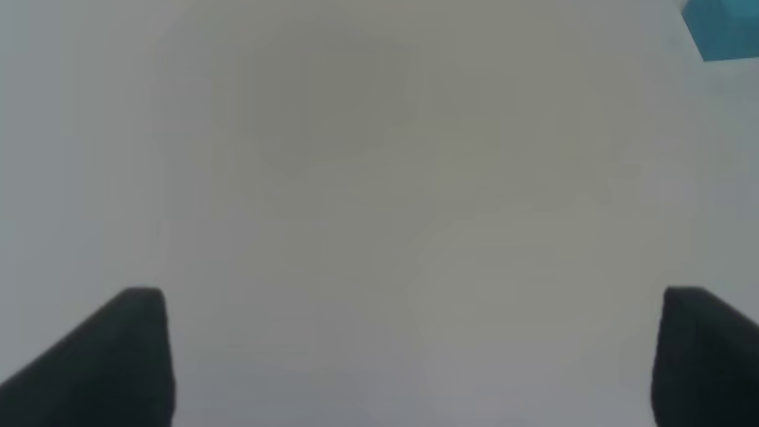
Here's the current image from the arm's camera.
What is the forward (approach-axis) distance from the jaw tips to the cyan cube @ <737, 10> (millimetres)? It's 323 mm.
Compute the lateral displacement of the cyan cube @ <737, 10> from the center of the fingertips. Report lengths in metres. It comes to 0.185 m right.
